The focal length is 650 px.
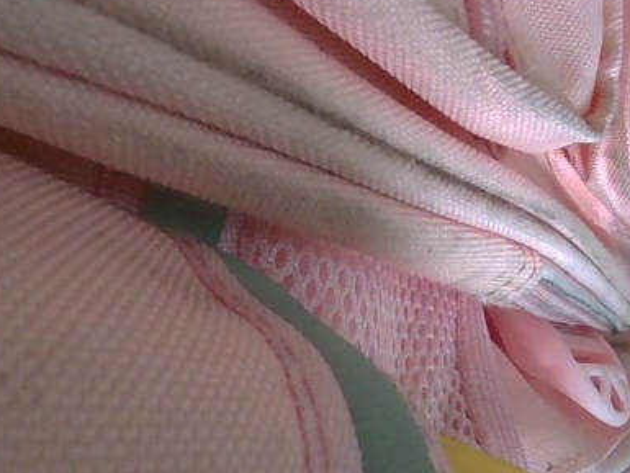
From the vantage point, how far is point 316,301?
0.087 m

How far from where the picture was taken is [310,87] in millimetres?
74

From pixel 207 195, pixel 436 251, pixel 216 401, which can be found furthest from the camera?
pixel 436 251

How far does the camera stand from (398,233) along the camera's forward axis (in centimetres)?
9.0

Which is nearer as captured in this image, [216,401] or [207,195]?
[216,401]

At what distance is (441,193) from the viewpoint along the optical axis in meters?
0.091

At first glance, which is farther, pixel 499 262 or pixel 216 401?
pixel 499 262

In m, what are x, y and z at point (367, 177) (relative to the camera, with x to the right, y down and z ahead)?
(0.007, -0.008, 0.084)

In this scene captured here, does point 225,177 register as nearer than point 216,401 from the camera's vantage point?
No

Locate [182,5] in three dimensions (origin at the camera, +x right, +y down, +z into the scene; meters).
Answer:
(-0.013, -0.023, 0.063)

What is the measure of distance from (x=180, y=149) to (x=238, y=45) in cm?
1.2

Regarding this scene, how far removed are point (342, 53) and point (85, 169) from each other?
0.034 metres

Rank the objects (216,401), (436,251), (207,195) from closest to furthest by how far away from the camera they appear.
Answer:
(216,401)
(207,195)
(436,251)

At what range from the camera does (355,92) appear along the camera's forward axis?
0.078m

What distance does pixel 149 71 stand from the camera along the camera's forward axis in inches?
2.46

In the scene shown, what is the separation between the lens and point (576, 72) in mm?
111

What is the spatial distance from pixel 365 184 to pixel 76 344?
4.6cm

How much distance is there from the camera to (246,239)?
82mm

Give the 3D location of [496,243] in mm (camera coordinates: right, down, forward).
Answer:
(29, 1, 103)

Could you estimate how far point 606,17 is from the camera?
0.114 m

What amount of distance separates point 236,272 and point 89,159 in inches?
0.72
